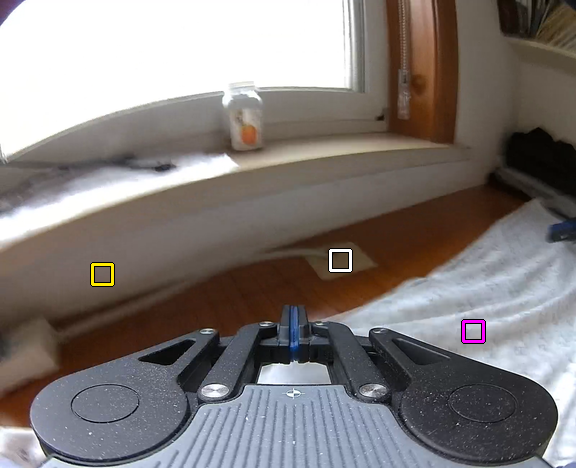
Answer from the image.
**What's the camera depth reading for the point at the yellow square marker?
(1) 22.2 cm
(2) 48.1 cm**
(1)

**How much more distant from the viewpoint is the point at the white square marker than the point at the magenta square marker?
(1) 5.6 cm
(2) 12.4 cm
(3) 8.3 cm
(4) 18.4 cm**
(2)

